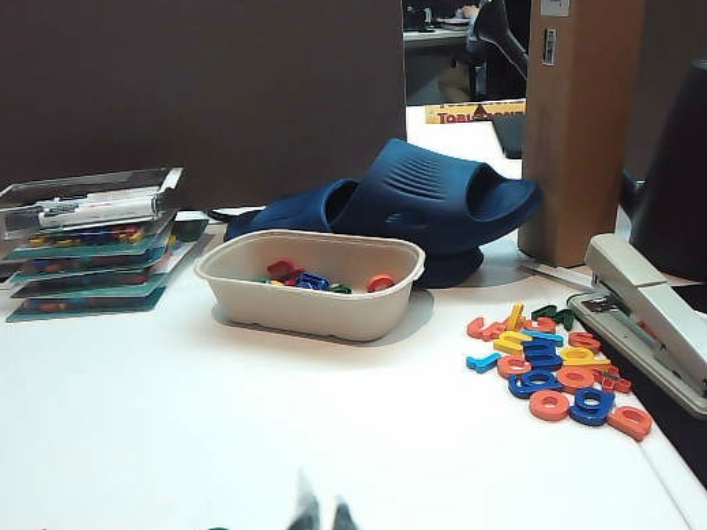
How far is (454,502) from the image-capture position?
0.324 metres

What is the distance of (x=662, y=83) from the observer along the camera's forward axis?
0.668m

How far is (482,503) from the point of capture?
0.321 meters

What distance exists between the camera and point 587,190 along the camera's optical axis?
55.0cm

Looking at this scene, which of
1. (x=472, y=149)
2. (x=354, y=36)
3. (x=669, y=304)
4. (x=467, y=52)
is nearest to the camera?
(x=669, y=304)

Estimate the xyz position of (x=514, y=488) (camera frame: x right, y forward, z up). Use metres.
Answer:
(0.086, 0.328, -0.120)

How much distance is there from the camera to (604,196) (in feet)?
1.830

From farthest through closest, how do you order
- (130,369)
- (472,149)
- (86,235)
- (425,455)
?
(472,149) > (86,235) > (130,369) > (425,455)

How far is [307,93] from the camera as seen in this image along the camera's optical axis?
692mm

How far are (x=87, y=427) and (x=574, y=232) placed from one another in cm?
42.8

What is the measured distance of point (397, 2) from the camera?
65.3cm

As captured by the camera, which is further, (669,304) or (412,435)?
(669,304)

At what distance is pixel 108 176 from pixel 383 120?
0.304 m

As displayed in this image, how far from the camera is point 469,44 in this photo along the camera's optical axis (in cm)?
325.0

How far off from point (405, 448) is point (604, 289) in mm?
238

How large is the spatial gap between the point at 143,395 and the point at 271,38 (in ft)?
1.331

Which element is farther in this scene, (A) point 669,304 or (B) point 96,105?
(B) point 96,105

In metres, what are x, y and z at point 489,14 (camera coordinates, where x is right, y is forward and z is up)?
(0.136, 0.618, 0.250)

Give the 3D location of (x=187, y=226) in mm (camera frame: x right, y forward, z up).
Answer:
(-185, 704, 43)

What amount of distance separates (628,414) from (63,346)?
16.90 inches

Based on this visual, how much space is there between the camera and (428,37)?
11.375 feet

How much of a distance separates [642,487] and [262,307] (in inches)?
11.72

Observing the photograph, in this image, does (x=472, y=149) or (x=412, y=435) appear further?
(x=472, y=149)
